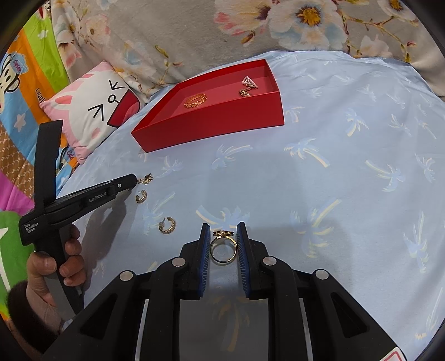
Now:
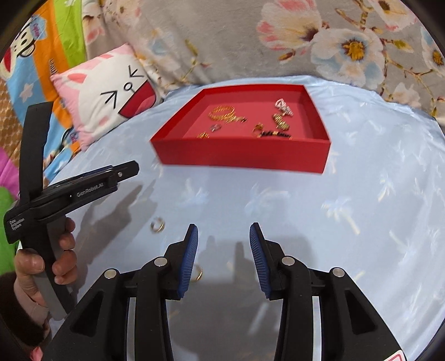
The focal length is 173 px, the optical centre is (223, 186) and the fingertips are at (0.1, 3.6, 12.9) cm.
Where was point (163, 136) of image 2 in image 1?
[143, 128]
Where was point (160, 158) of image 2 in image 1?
[143, 146]
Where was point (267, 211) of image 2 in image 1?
[231, 163]
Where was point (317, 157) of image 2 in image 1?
[273, 109]
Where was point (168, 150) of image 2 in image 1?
[148, 137]
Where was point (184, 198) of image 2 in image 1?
[163, 171]
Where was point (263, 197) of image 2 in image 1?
[228, 153]
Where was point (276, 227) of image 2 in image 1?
[240, 176]
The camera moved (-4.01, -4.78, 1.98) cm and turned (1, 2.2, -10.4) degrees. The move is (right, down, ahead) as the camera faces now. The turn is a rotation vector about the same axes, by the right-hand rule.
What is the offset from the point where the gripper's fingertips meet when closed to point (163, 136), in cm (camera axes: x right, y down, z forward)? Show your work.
In image 1: (143, 128)
Lens distortion: too large to triangulate
Depth by eye ≈ 25.9 cm
Right of the camera ≈ -9.8 cm
Down from the camera ≈ -8.2 cm
Offset = (right, down, depth) - fingertips = (-9.8, -8.2, 25.9) - (0.1, 3.6, 12.9) = (-9.9, -11.8, 13.0) cm
Between the fingers? no
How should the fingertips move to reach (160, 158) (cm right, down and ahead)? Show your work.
In image 1: (143, 146)
Lens distortion: too large to triangulate
Depth by eye ≈ 25.4 cm
Right of the camera ≈ -9.8 cm
Down from the camera ≈ -4.5 cm
Offset = (right, down, depth) - fingertips = (-9.8, -4.5, 25.4) - (0.1, 3.6, 12.9) = (-9.9, -8.1, 12.5) cm
Between the fingers? no
